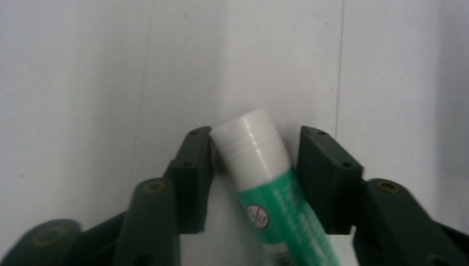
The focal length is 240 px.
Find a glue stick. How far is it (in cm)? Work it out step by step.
Position in the image: (247, 140)
Opposite edges: (246, 211), (298, 186)
Apparent size = √((298 - 246)² + (211 - 186)²) = 58 px
Real size ≈ 2.1 cm
Distance = focal length · real size / apparent size = 240 · 2.1 / 58 = 8.7 cm
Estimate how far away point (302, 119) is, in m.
0.11
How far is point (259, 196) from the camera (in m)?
0.09
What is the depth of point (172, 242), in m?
0.05
